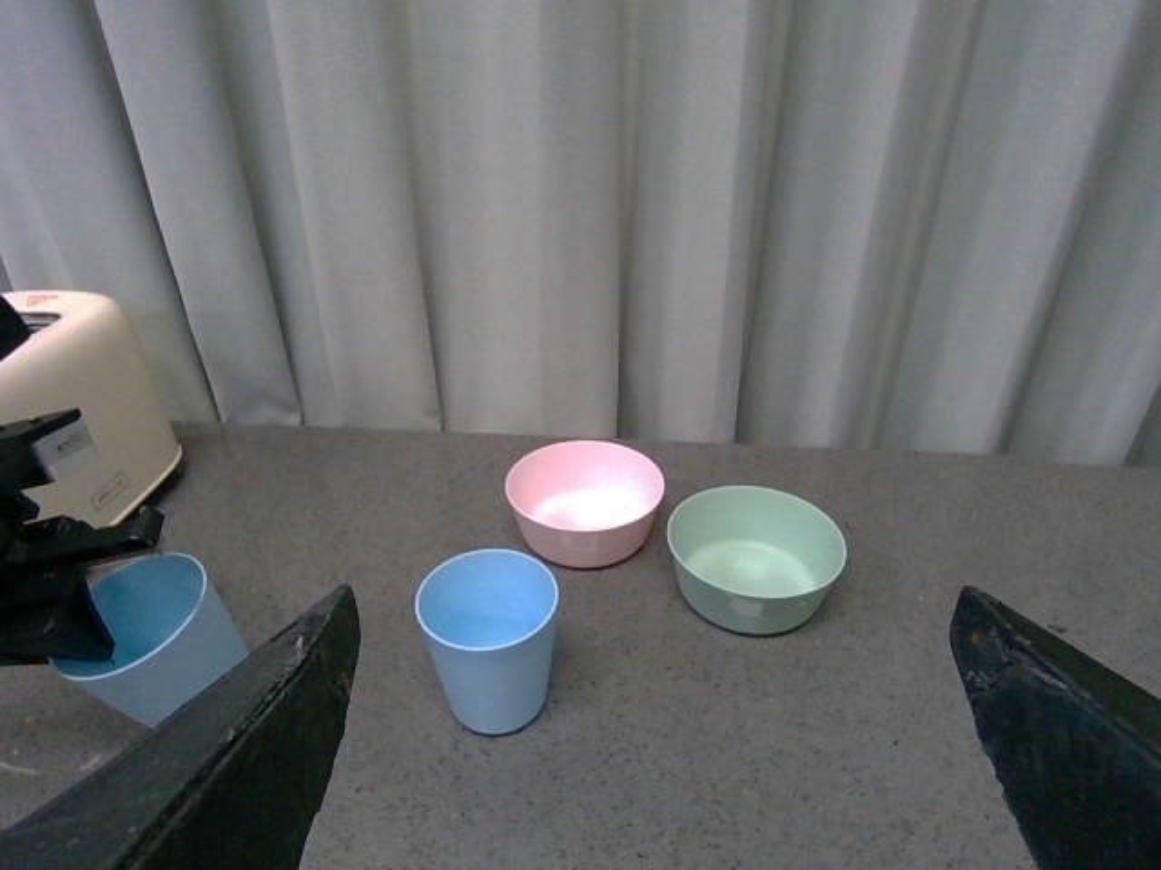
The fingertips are 0.283 metres off the work surface.
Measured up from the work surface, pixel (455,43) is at 0.339 metres.
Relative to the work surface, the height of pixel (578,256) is 0.180 metres.
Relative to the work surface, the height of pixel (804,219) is 0.204 metres.
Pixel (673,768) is 0.000 metres above the work surface.
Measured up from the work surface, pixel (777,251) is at 0.175 metres.
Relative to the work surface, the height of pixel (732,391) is 0.049 metres.
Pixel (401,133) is 0.274 metres above the work surface.
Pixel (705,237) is 0.195 metres above the work surface.
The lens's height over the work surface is 0.354 metres.
